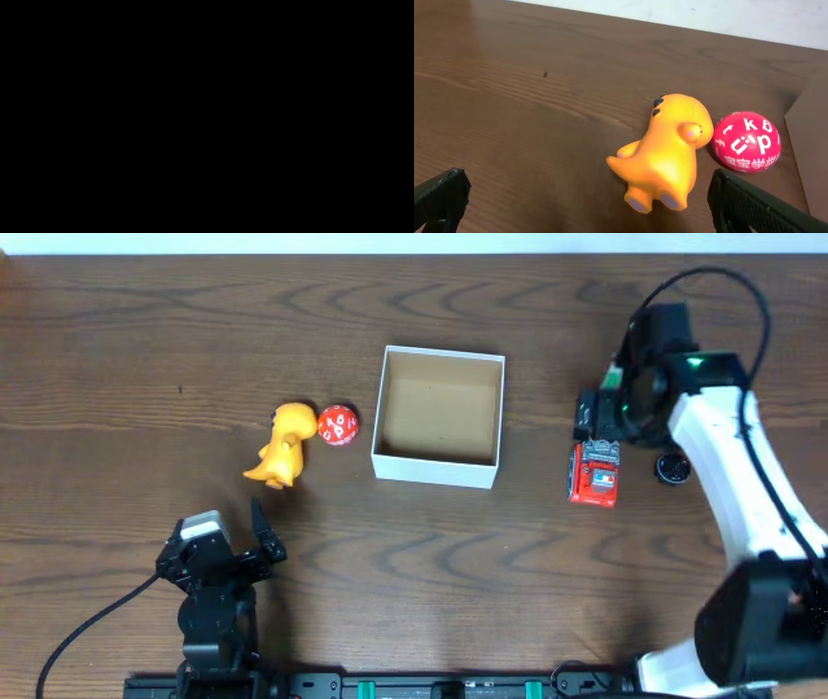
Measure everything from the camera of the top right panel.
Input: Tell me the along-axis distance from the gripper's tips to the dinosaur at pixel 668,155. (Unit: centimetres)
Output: Along where the gripper points, the separation between its tips and the dinosaur at pixel 668,155 is 9.9 centimetres.
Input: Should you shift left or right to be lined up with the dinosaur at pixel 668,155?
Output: The lateral correction needed for the dinosaur at pixel 668,155 is to the right.
